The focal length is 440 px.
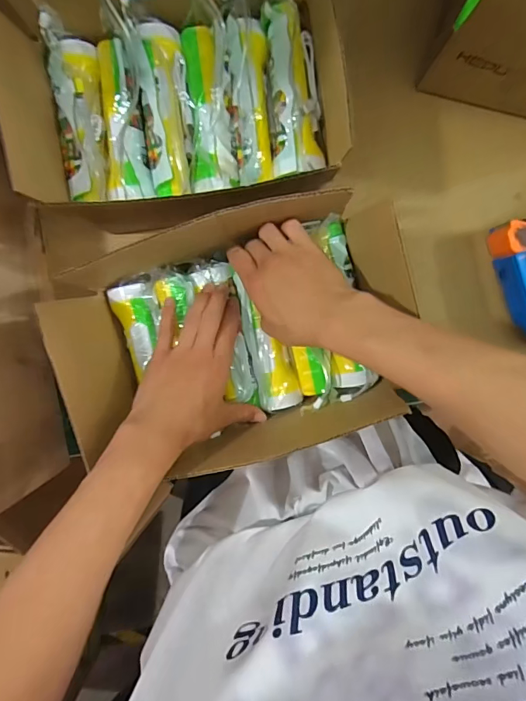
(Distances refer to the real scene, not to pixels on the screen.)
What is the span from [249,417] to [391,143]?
37.5 cm

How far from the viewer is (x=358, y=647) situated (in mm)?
215

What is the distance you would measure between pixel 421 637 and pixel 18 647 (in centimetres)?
23.2

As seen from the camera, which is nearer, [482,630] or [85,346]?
[482,630]

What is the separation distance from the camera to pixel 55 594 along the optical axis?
0.940ft

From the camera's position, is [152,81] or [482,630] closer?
[482,630]

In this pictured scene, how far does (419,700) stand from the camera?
0.180m

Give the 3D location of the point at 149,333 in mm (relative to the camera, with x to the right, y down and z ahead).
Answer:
(-119, -18, 461)

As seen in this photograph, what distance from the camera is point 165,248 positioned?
42.3cm

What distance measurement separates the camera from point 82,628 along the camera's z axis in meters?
0.294

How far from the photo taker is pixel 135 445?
0.360 meters

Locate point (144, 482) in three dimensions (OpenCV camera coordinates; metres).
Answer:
(-0.095, 0.106, 0.353)

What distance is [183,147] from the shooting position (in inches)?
17.65

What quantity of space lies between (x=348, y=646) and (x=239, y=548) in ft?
0.514

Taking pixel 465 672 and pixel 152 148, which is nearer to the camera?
pixel 465 672

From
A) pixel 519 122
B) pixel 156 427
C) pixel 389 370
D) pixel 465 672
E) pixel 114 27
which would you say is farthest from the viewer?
pixel 519 122

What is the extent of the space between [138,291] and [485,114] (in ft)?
1.489

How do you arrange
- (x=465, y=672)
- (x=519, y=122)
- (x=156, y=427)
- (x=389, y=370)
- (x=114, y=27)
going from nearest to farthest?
1. (x=465, y=672)
2. (x=389, y=370)
3. (x=156, y=427)
4. (x=114, y=27)
5. (x=519, y=122)

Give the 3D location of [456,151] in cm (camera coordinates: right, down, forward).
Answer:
(23.3, -24.0, 53.1)

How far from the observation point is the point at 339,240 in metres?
0.439

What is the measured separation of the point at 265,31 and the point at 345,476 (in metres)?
0.435

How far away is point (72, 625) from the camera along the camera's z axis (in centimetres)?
28.9

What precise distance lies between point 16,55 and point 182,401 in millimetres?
341
